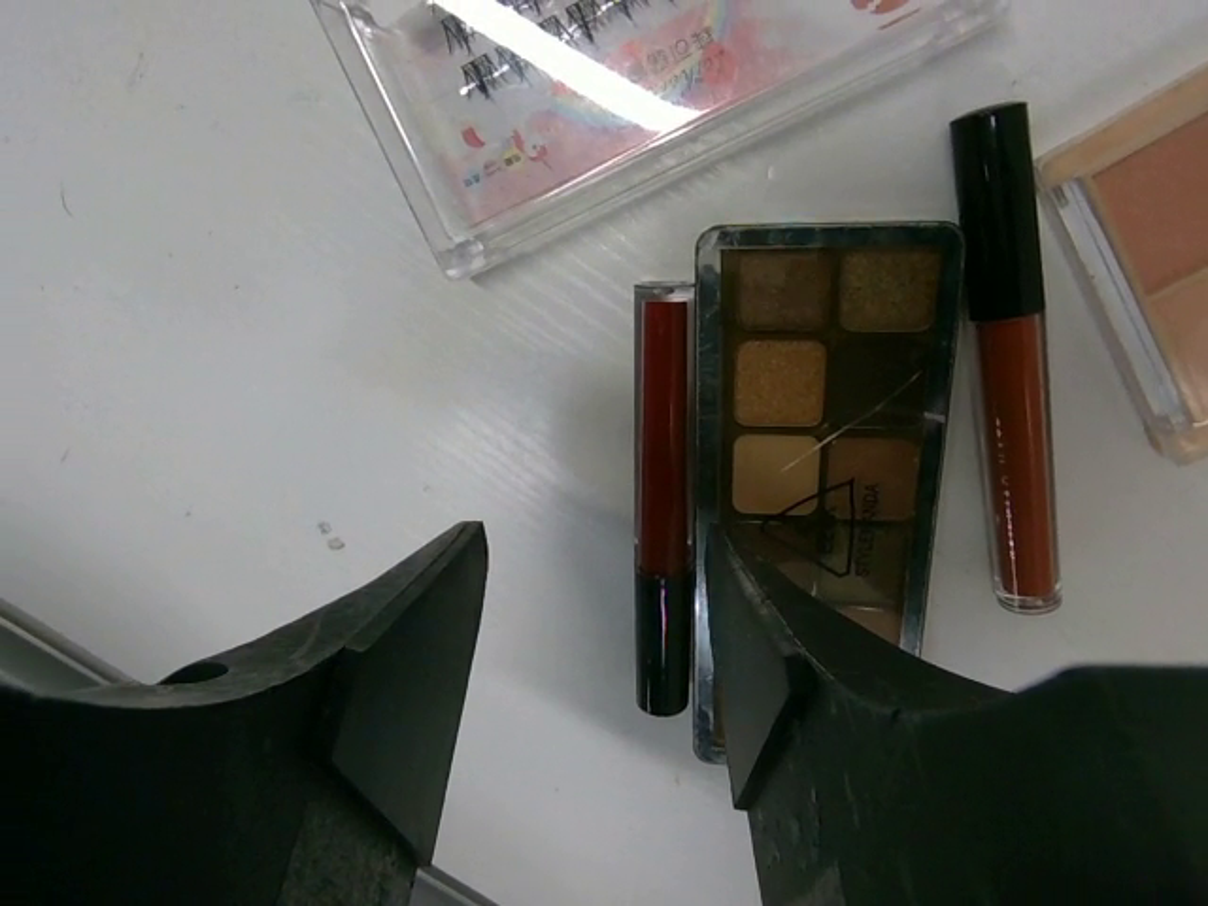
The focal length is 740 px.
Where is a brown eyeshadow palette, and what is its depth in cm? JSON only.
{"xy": [823, 321], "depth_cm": 15.4}
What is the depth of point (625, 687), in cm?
19.4
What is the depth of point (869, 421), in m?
0.158
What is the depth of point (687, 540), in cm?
17.1
